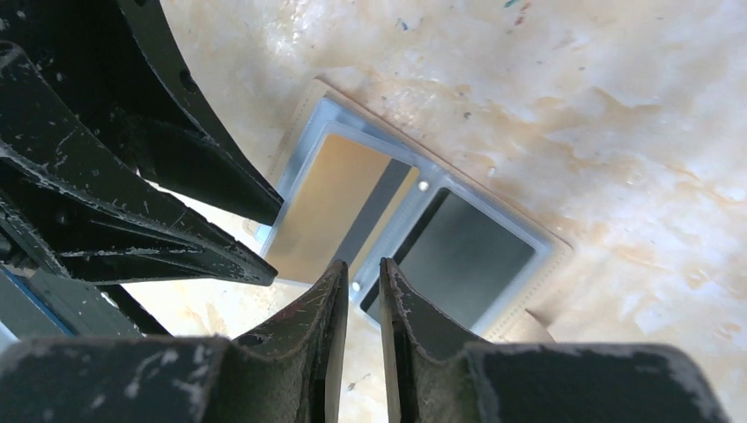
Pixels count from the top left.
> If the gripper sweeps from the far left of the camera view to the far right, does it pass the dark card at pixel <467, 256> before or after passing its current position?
after
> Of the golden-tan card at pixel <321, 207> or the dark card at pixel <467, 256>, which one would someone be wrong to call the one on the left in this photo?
the dark card
